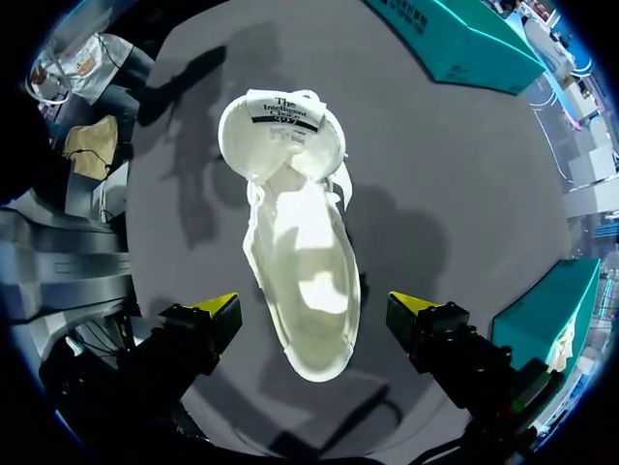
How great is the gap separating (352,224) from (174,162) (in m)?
0.296

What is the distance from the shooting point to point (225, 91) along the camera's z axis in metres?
0.277

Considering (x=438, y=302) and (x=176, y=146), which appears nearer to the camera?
(x=438, y=302)

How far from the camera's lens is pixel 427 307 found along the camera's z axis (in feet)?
0.247

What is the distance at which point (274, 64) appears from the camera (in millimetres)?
275

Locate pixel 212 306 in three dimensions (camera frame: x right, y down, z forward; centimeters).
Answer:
(-4.8, 4.0, 8.3)

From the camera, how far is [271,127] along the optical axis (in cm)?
10.4

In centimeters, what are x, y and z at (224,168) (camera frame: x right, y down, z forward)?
(-12.5, -7.7, 26.2)

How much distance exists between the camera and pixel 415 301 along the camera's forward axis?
0.279ft

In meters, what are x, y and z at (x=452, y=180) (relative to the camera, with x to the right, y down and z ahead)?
(0.193, -0.059, 0.235)

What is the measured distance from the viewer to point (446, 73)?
218 millimetres

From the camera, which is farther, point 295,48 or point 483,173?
point 295,48

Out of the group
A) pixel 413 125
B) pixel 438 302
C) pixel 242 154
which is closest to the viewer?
pixel 242 154

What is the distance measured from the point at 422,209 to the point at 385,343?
181 mm

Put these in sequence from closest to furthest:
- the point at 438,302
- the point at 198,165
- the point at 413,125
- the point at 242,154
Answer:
the point at 242,154 → the point at 438,302 → the point at 413,125 → the point at 198,165

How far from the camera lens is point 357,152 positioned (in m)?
0.249

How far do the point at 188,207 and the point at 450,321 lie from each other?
319 millimetres

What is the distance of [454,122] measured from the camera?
0.241 meters

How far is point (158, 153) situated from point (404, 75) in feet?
1.487

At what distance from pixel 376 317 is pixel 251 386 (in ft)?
0.719

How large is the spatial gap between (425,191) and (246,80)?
33.1 centimetres

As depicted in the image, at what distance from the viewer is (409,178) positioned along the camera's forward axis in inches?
9.48
